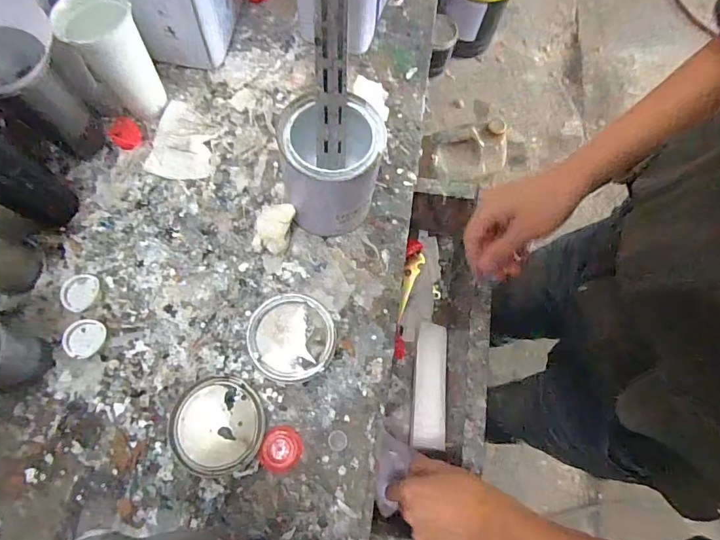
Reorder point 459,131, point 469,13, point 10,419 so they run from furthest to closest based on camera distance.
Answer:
point 469,13 → point 459,131 → point 10,419

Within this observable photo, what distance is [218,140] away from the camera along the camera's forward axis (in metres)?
0.571

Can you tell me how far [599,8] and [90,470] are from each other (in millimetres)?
2269

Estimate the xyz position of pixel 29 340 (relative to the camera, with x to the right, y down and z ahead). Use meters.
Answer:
(-0.368, 0.078, 0.474)

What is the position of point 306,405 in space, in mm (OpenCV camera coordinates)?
(-59, 147, 467)

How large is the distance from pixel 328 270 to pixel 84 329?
277mm

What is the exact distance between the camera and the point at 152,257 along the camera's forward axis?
51.3cm

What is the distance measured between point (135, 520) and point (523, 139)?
63.21 inches

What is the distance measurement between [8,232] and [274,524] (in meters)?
0.443

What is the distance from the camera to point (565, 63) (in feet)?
5.679

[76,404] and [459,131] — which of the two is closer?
[76,404]

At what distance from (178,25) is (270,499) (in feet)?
1.883

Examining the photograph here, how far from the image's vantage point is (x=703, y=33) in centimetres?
171.4

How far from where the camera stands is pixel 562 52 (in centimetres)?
175.3

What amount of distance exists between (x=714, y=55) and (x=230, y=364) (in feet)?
1.682

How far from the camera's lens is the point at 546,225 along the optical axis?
41.6 centimetres

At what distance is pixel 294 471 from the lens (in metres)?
0.446

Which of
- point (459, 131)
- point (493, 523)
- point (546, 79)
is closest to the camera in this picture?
point (493, 523)

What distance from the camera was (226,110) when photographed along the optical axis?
588 mm

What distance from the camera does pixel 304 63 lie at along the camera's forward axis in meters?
0.626

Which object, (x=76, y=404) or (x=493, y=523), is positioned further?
(x=76, y=404)

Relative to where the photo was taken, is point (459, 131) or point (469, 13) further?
point (469, 13)

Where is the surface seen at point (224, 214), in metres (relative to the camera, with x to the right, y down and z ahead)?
(-0.168, -0.068, 0.531)
